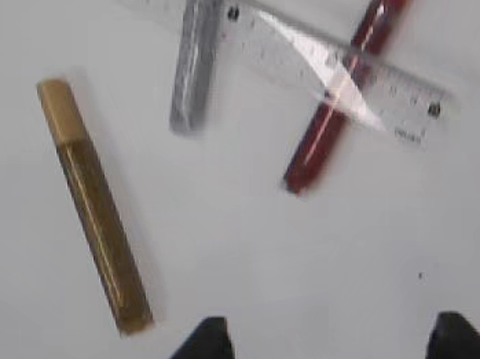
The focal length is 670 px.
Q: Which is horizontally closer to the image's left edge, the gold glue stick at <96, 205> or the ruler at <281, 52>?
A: the gold glue stick
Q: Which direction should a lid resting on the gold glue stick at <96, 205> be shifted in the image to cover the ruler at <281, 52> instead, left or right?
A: right
